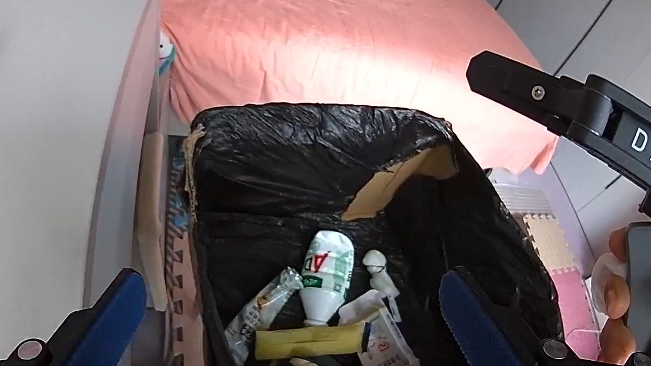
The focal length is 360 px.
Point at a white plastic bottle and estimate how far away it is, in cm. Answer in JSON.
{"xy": [326, 275], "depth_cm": 46.1}
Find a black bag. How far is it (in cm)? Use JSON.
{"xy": [234, 181], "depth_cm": 39.5}
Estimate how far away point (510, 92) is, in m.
0.116
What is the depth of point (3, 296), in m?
0.125
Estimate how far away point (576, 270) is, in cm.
132.0
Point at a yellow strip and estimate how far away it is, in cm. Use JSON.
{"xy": [310, 337], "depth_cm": 41.0}
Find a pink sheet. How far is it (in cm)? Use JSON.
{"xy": [323, 28], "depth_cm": 89.2}
